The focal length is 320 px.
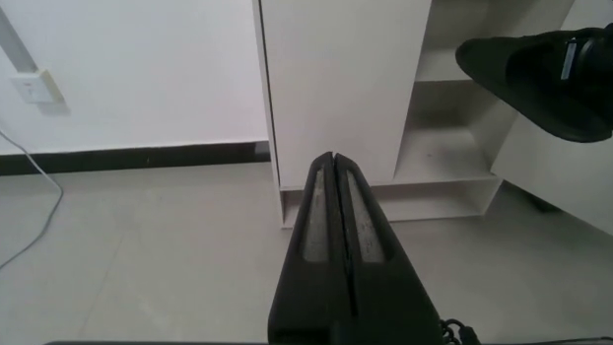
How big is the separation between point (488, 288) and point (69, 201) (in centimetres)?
92.2

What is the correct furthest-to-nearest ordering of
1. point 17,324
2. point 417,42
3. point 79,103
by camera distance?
point 79,103, point 17,324, point 417,42

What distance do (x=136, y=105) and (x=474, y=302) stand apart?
0.81 m

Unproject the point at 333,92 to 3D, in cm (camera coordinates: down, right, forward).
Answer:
(-12.2, 4.0, 49.5)

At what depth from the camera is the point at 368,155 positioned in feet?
1.89

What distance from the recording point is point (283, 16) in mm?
420

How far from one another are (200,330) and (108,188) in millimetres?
447

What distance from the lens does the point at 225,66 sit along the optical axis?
2.303ft

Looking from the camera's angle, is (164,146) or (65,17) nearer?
(65,17)

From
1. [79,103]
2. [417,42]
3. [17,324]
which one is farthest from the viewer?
[79,103]

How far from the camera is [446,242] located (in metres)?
0.67

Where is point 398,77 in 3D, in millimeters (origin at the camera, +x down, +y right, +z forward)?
(-142, 137, 487)

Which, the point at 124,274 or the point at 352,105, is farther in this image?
the point at 124,274

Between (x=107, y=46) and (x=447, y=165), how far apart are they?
28.63 inches

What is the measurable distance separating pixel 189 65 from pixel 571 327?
872mm

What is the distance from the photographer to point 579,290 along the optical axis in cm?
59.4

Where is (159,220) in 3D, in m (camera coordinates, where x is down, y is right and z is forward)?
(0.106, -0.328, 0.714)

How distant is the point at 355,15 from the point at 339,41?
39mm

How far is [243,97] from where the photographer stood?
0.75 meters

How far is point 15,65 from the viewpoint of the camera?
0.65 meters

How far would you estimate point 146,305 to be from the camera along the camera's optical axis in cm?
57.5

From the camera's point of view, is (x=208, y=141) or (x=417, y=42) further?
(x=208, y=141)

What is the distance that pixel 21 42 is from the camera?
0.64 metres
